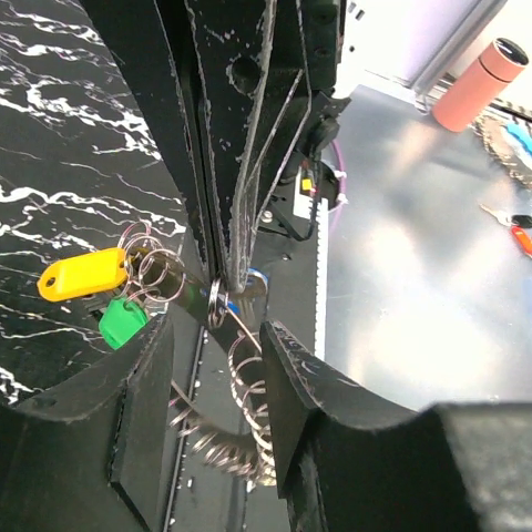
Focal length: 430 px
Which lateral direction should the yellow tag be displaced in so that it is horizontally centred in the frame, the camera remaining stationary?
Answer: Right
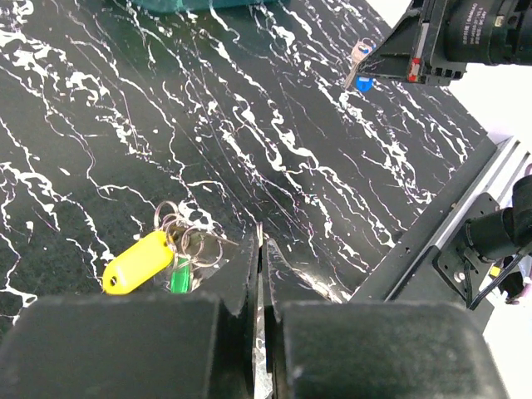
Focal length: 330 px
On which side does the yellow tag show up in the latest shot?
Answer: Left
